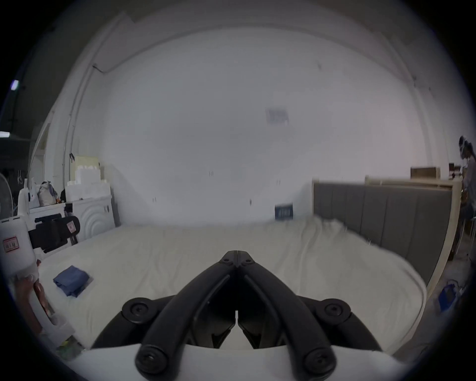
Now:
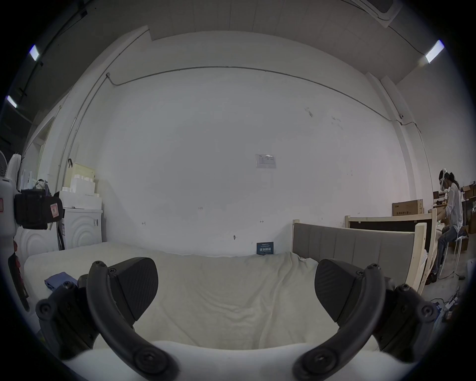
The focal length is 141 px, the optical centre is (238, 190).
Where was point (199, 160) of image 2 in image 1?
[204, 124]
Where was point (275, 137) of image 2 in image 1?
[284, 91]
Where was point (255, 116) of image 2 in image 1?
[260, 72]
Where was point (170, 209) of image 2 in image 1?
[180, 179]
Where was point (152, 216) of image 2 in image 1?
[162, 190]
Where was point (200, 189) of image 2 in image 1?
[209, 153]
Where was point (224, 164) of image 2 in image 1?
[232, 124]
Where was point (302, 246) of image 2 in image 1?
[324, 207]
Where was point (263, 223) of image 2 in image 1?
[280, 184]
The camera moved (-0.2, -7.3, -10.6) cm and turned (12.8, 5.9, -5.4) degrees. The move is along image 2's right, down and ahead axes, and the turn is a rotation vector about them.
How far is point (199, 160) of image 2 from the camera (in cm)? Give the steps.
In image 1: (204, 124)
Lens distortion: too large to triangulate
Depth ≈ 143.6 cm
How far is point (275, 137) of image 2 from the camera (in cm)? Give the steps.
In image 1: (284, 91)
Lens distortion: too large to triangulate
Depth ≈ 154.6 cm
